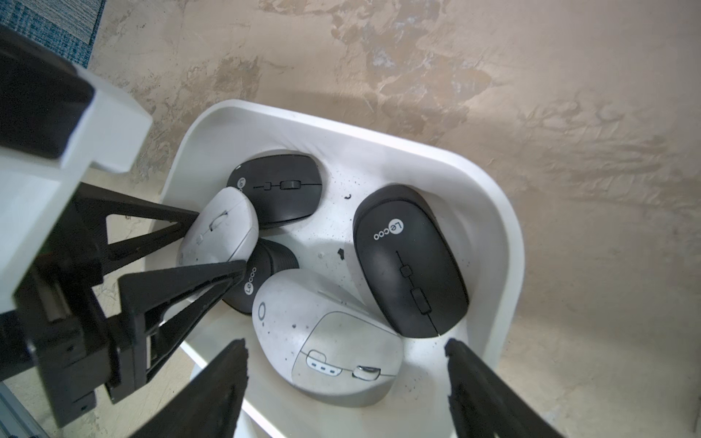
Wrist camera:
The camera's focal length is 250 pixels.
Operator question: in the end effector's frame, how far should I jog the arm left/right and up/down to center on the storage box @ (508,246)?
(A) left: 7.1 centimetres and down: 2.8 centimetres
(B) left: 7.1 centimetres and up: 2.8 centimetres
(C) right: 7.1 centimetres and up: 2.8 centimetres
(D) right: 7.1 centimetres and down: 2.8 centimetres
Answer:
(C)
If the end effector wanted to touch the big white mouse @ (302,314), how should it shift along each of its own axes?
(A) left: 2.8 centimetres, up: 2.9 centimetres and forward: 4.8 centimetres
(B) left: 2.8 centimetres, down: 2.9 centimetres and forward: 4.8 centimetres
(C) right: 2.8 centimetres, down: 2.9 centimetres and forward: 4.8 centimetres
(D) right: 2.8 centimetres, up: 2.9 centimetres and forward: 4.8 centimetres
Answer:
(B)
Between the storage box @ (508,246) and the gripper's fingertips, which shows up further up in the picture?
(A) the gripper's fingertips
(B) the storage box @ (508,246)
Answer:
(B)
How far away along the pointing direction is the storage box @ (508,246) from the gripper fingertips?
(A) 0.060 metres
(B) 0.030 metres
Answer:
(B)
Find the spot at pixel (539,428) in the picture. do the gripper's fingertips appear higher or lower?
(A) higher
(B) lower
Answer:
(A)
